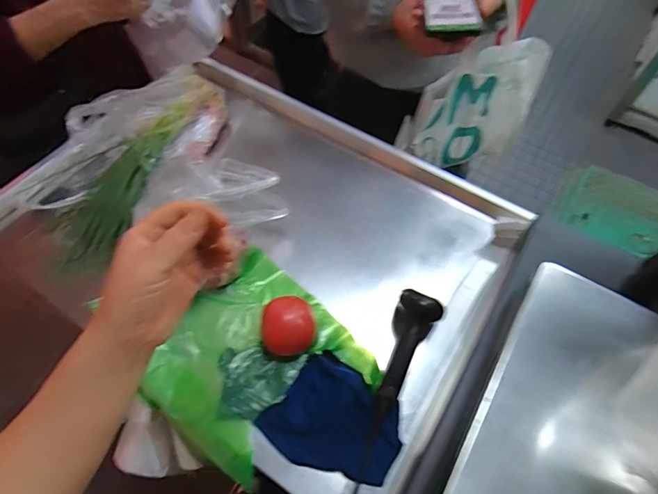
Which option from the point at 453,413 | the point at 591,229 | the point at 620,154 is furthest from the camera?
the point at 620,154

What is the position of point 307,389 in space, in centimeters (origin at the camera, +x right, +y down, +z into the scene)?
(-2.7, 18.4, 52.8)

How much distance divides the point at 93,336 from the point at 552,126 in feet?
7.506

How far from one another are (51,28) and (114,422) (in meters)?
0.601

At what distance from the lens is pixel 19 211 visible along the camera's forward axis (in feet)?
2.199

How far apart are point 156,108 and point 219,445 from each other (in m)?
0.513

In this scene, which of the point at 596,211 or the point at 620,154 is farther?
the point at 620,154

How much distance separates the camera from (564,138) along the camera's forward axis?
6.639 ft

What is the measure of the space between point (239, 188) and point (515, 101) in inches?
26.29

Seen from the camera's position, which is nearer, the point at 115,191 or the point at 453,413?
the point at 453,413

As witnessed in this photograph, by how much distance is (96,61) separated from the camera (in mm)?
850

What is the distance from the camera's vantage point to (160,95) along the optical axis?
0.661 metres

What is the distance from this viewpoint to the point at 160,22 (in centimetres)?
66.1

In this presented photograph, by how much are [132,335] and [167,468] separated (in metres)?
0.446

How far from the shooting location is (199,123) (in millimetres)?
729

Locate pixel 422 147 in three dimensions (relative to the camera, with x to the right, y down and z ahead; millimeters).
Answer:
(204, -216, 890)

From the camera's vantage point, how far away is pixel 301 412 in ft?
1.708

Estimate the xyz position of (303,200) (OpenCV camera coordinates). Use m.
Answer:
(-0.043, -0.079, 0.687)

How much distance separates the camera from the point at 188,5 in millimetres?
734

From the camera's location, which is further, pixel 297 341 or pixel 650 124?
pixel 650 124

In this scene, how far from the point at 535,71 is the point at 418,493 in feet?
2.647

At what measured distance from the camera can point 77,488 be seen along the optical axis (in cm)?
31.3

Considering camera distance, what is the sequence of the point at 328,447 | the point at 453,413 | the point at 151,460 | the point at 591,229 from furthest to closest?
the point at 591,229 > the point at 151,460 > the point at 328,447 > the point at 453,413
